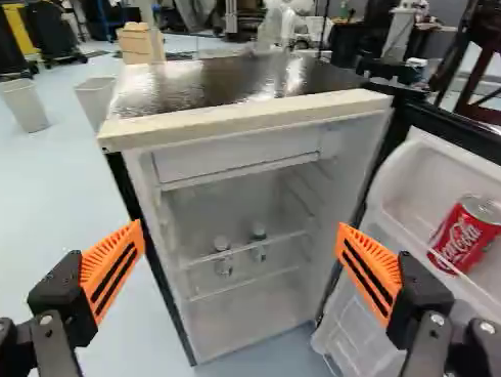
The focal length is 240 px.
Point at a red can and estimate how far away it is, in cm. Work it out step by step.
Pixel: (470, 232)
Endpoints: (437, 265), (494, 202)
Apparent span = √((494 - 437)² + (265 - 202)²) = 85 px
True span ≈ 10.7 cm
Distance = focal length · true span / apparent span = 240 · 10.7 / 85 = 30.2 cm
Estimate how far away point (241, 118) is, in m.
0.328
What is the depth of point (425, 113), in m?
0.355
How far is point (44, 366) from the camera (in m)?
0.084
